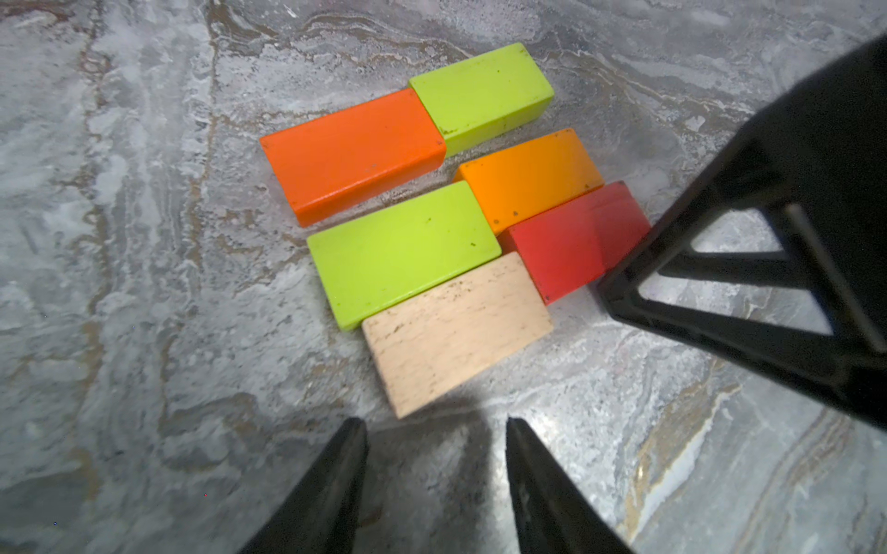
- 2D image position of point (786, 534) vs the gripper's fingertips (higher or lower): lower
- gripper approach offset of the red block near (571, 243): 4 cm
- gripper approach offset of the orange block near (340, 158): 4 cm
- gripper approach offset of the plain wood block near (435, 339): 1 cm
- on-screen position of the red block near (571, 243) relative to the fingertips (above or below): above
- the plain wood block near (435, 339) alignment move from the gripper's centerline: left: 0 cm / up: 3 cm
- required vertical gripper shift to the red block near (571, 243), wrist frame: up: 4 cm
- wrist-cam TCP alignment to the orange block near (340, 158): left: 3 cm / up: 7 cm
